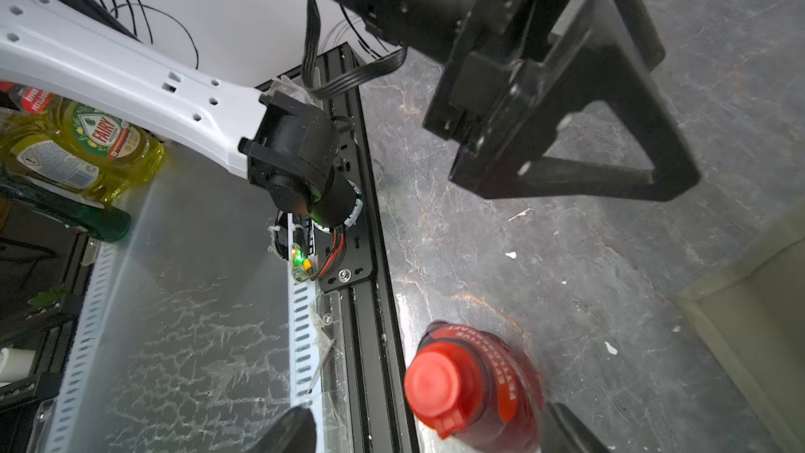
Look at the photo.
Should the TCP slide left or right to align with the red bottle at column 476, row 401?
Answer:
right
At what distance from the camera does the red bottle at column 476, row 401 appear? Give it in centimetres.
Answer:
~11.7 cm
